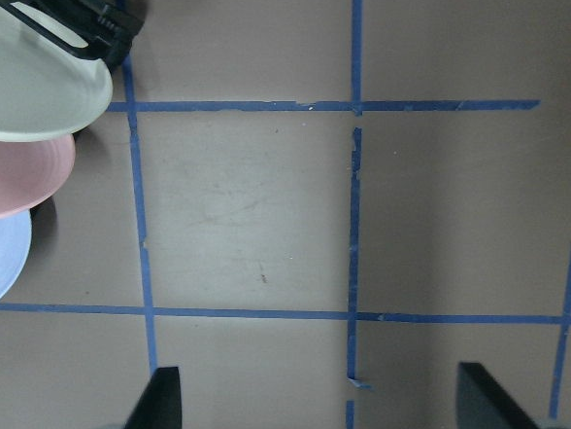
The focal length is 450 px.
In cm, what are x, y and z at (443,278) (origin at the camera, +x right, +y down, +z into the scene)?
(17.6, 7.2, 50.7)

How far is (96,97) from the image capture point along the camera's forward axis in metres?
0.42

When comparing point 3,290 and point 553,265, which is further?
point 553,265

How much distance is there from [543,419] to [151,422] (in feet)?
1.90

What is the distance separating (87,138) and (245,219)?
192mm

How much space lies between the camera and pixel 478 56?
1.474ft

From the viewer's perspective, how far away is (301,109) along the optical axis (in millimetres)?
470

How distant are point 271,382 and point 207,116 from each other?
32.3 cm

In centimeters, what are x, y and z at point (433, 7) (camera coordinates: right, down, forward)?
(14.5, -20.2, 44.1)

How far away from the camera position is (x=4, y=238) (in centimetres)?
48.6

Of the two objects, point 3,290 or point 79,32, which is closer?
point 79,32

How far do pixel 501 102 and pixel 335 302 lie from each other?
27.5 centimetres

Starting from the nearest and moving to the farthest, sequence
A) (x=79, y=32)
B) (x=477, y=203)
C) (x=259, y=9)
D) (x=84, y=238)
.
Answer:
1. (x=79, y=32)
2. (x=259, y=9)
3. (x=477, y=203)
4. (x=84, y=238)

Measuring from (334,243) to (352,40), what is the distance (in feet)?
0.70

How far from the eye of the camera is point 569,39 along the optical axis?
44.1cm

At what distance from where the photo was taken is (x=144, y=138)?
1.590 ft

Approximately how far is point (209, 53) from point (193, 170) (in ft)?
0.40

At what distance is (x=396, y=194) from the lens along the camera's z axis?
487 millimetres

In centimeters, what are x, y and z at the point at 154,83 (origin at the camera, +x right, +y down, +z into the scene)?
(-13.7, -13.8, 47.0)

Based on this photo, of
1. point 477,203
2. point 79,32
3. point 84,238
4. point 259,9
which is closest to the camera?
point 79,32

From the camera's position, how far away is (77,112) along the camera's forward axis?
1.321 feet

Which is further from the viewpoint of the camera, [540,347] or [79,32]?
[540,347]

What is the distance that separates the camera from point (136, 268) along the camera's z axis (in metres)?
0.52
